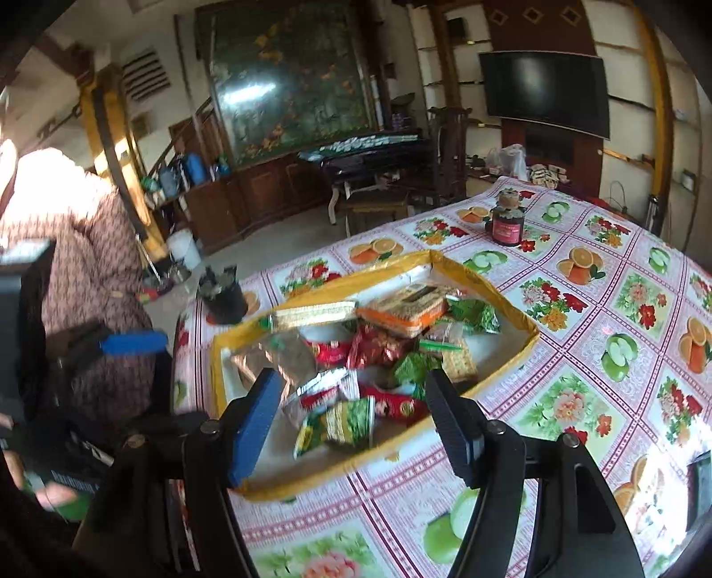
<question>Depth comparison between the point at (148, 134) and the point at (232, 437): which is farther?</question>
<answer>point at (148, 134)</answer>
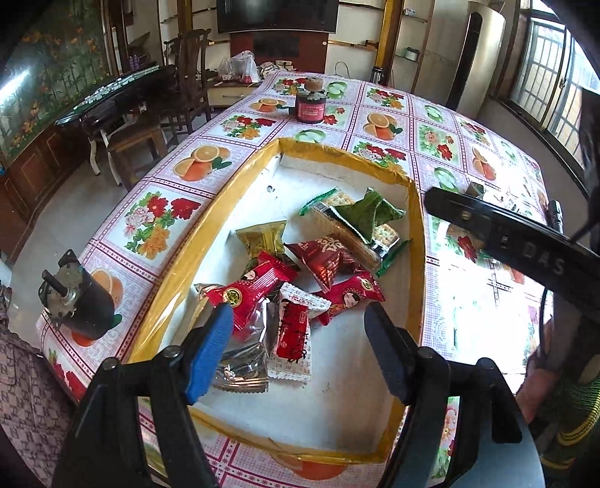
<question>Depth comparison between the point at (282, 430) and the red label seen at (309, 108): which is farther?</question>
<answer>red label seen at (309, 108)</answer>
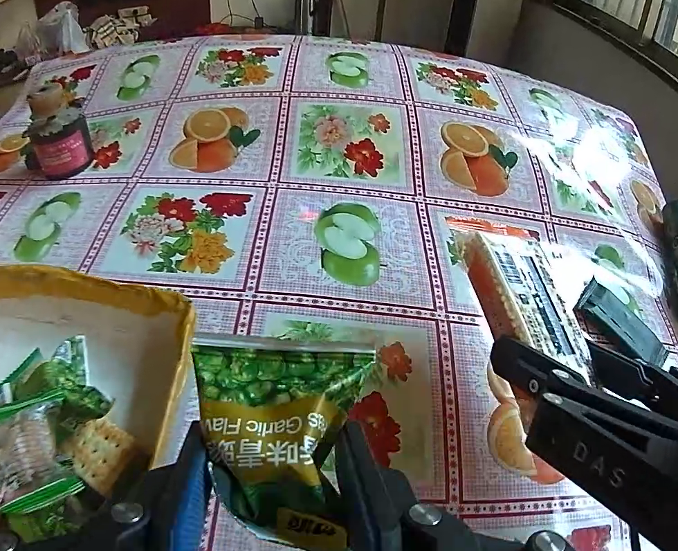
<question>Depth comparison between the fruit-and-flower tablecloth seen at (346, 163) and the green pea snack bag seen at (277, 419): which is farther?</question>
<answer>fruit-and-flower tablecloth</answer>
